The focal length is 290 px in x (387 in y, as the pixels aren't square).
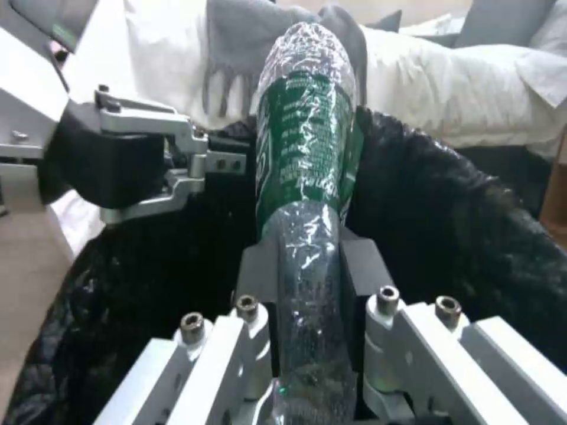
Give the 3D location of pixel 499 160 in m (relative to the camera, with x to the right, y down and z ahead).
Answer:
(0.899, -0.154, 1.194)

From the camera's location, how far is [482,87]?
102.2 cm

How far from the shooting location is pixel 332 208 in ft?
0.400

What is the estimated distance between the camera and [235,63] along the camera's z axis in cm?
67.0

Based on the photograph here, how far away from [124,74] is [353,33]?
0.571m

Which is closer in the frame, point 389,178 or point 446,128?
point 389,178

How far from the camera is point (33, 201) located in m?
0.134

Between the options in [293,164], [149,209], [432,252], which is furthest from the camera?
[432,252]

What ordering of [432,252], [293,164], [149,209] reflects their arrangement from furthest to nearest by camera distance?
[432,252] > [149,209] > [293,164]

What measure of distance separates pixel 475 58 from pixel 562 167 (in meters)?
0.623

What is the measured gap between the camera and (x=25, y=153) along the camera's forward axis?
0.124 metres

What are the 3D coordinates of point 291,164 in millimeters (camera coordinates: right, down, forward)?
(3, -14, 122)

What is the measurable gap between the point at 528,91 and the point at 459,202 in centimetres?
129.5

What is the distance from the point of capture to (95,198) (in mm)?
142

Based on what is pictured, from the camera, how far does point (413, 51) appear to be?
0.891m

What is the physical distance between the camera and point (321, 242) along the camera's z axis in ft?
0.372

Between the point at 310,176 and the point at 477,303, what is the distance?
120 mm

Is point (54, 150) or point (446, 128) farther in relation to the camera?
point (446, 128)

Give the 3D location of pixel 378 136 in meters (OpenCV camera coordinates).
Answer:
(0.064, -0.037, 0.195)

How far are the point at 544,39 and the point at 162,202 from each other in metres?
1.856

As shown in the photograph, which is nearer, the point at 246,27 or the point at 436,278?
the point at 436,278

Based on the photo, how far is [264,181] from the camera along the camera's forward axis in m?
0.130

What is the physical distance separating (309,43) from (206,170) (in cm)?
9.1
